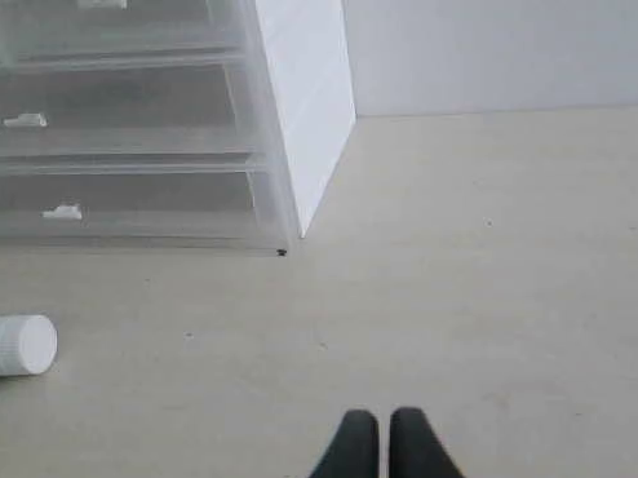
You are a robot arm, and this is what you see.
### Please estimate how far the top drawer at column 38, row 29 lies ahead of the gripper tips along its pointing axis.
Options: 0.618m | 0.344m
0.344m

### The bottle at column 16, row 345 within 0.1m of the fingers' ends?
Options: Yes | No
No

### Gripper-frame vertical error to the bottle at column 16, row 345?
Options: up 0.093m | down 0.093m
down 0.093m

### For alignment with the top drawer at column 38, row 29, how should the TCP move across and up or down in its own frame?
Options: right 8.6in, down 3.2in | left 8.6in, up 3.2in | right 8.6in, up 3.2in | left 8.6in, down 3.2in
left 8.6in, up 3.2in

